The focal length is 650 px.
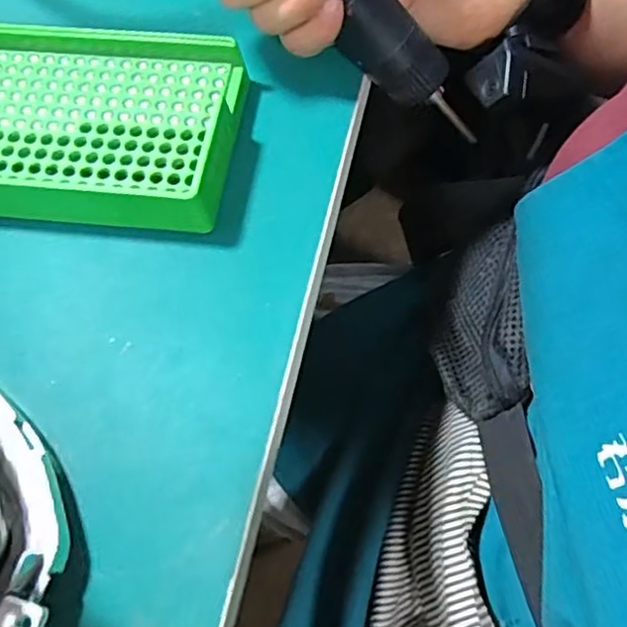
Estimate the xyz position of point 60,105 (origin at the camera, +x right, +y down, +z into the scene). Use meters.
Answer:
(-0.118, -0.100, 0.305)

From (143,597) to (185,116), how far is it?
196mm

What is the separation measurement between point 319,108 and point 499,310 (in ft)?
0.461

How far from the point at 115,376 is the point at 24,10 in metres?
0.229

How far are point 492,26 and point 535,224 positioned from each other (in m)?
0.129

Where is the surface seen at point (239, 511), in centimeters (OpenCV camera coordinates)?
(-2.6, 6.9, 24.5)

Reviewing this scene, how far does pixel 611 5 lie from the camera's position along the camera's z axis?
0.323m

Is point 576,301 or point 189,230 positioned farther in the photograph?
point 189,230

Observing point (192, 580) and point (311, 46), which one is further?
point (311, 46)

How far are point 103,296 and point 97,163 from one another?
0.197 ft

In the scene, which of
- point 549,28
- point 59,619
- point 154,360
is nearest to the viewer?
point 59,619

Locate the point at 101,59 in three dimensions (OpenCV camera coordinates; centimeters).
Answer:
(-10.3, -12.6, 31.3)

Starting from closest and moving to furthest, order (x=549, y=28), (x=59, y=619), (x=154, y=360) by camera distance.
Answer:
1. (x=59, y=619)
2. (x=154, y=360)
3. (x=549, y=28)

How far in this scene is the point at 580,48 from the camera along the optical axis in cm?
34.5

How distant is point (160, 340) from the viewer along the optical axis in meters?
0.275

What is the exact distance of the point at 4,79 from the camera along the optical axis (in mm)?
316

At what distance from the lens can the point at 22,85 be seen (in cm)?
31.3

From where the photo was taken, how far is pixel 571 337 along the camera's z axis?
25.2 centimetres

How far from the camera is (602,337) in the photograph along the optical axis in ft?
0.787

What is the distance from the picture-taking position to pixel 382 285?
0.497 m

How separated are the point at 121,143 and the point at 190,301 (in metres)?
0.082

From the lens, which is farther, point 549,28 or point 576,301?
point 549,28

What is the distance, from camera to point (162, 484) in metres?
0.251
